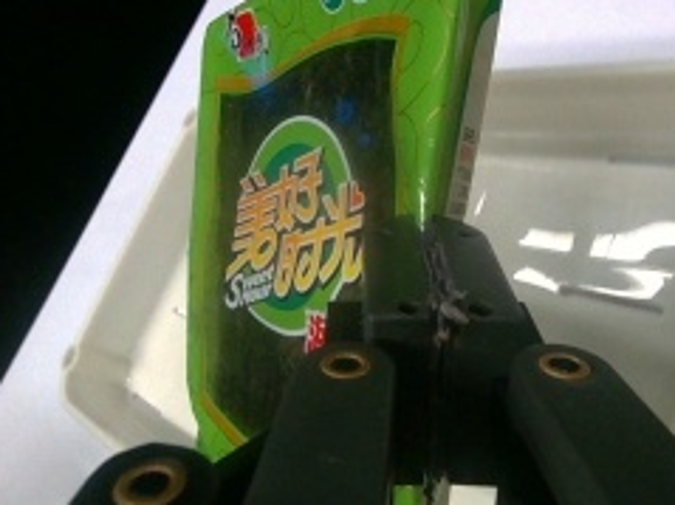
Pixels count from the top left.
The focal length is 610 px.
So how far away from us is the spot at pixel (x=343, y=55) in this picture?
14.0 centimeters.

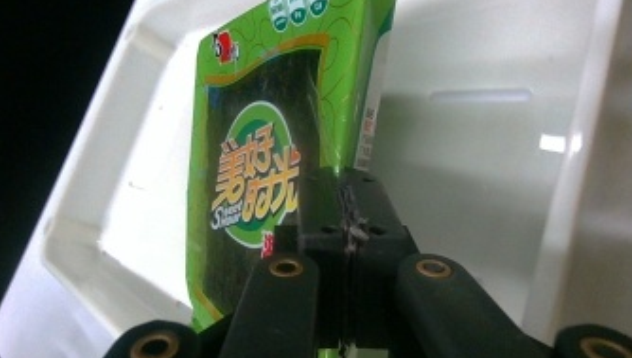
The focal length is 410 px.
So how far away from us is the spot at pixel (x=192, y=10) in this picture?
29.2 centimeters.

